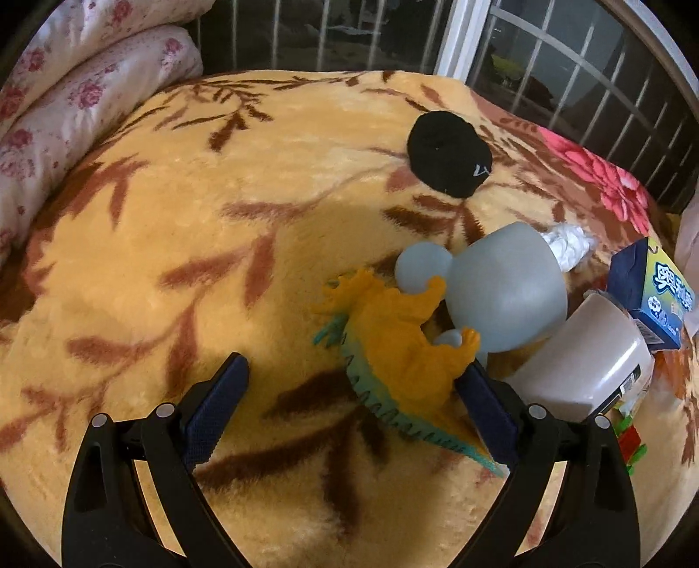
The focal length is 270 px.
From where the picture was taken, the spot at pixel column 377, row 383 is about 89 millimetres away.
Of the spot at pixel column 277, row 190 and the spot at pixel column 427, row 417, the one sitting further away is the spot at pixel column 277, row 190.
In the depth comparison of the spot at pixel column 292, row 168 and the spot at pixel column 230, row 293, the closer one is the spot at pixel column 230, row 293.
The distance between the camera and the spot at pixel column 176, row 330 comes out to 106 millimetres.
